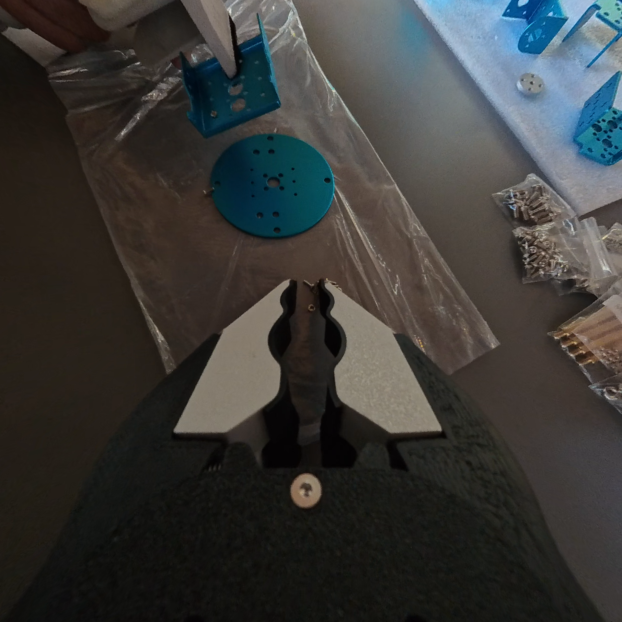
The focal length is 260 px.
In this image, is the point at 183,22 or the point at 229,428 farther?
the point at 183,22

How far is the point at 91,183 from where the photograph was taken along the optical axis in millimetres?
163

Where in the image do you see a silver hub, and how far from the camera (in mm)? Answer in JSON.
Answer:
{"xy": [530, 84], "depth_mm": 203}

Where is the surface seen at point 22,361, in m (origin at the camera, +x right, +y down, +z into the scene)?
(-0.148, 0.026, 0.134)

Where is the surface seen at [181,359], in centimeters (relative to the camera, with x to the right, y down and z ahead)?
(-6.9, 2.6, 14.0)

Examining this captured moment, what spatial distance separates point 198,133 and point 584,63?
1.057 ft

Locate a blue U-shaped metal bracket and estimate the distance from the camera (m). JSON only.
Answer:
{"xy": [232, 101], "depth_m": 0.132}

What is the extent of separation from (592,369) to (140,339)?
259mm

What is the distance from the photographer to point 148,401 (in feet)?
0.232

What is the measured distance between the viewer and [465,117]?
201 millimetres

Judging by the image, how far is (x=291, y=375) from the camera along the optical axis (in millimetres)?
142

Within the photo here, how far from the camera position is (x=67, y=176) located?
0.163m

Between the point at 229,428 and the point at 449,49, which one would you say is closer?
the point at 229,428

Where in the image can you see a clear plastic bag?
[188, 269]

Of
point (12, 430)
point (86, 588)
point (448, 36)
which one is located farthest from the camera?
point (448, 36)

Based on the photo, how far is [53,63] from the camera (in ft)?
0.601

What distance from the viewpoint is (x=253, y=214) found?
0.540 feet

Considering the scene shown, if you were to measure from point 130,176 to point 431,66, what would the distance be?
0.803 feet

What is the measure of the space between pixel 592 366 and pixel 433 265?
10.8 centimetres

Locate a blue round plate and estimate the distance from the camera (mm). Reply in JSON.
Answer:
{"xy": [272, 187], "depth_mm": 172}

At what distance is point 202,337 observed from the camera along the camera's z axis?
14.4 centimetres

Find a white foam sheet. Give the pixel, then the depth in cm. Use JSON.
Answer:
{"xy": [509, 106], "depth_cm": 20.1}
